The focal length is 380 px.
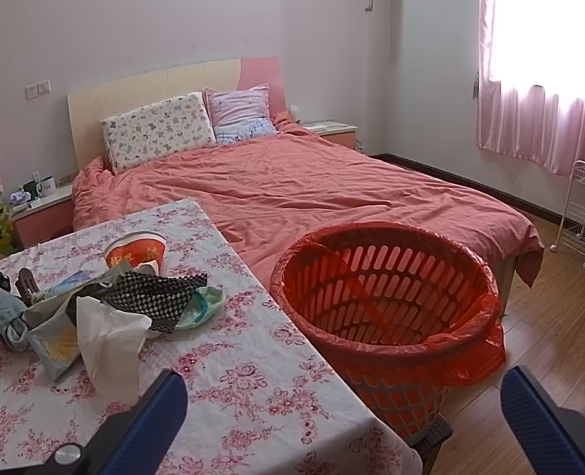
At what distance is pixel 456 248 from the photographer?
492 mm

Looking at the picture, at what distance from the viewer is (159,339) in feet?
1.180

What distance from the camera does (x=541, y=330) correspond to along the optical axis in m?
1.276

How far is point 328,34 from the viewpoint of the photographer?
275.6 centimetres

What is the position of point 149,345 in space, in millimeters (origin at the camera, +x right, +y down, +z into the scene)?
(-146, 104, 352)

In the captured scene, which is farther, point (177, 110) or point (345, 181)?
point (177, 110)

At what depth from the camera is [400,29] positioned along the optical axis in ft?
9.430

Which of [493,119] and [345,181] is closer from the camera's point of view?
[345,181]

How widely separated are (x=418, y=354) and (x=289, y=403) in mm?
133

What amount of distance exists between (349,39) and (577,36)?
5.946ft

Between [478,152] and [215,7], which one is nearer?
[215,7]

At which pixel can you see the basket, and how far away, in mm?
(385,299), 600 mm

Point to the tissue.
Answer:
(110,342)

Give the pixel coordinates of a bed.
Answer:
(298,194)

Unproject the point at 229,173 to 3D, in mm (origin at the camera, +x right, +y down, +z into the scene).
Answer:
(-310, -315, 1824)

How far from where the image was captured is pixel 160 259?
46.6cm

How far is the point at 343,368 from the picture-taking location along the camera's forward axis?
0.351 m

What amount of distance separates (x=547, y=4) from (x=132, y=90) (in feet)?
8.815

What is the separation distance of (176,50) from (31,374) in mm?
2450

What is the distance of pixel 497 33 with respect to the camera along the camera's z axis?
6.860ft
